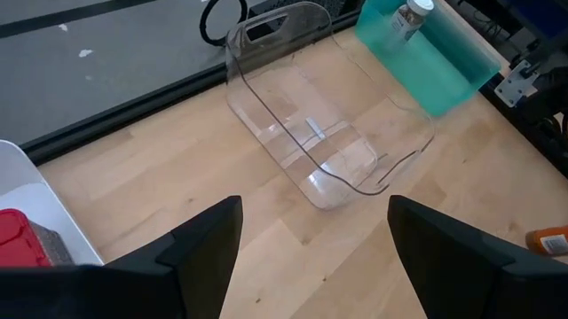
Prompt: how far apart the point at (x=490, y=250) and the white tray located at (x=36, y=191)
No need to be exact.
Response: I get 388 millimetres.

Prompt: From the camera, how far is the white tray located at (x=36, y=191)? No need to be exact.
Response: The white tray located at (x=36, y=191) sits about 299 millimetres away.

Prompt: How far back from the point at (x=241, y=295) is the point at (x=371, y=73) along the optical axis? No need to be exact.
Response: 218 millimetres.

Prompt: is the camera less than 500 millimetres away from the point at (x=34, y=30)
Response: no

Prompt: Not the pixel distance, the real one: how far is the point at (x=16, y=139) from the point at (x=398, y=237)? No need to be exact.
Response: Around 1443 millimetres, point to point.

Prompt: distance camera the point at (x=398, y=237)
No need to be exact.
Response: 98 millimetres or so.

